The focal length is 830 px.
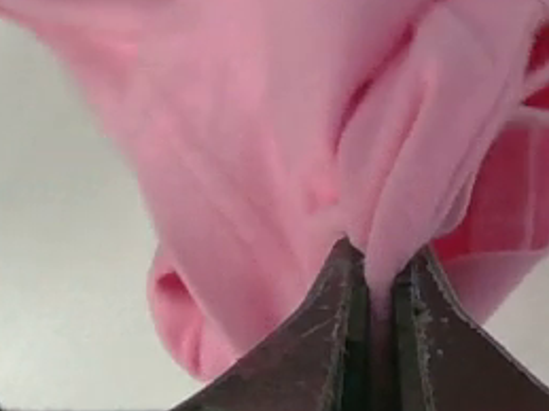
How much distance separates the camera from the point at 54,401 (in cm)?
38.1

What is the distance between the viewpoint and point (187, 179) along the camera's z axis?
24.7 cm

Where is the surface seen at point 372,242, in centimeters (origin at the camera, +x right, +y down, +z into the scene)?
(1.6, 0.6, 13.6)

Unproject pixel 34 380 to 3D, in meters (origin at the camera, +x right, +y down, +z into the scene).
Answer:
(-0.101, 0.074, 0.383)

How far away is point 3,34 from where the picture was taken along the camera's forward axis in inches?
14.36

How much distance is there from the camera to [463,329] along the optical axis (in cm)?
9.9

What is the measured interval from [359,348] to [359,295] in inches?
0.63

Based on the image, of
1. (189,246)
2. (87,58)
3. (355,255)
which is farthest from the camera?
(87,58)

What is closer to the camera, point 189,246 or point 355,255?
point 355,255

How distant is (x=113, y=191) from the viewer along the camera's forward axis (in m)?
0.35

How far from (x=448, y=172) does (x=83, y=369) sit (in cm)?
25.7

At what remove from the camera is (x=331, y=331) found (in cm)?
10.0

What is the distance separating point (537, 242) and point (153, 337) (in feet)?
0.59

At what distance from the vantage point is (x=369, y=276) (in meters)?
0.12

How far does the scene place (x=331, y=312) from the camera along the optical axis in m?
0.11

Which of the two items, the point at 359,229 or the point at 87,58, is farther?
the point at 87,58

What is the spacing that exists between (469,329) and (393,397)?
1.2 centimetres
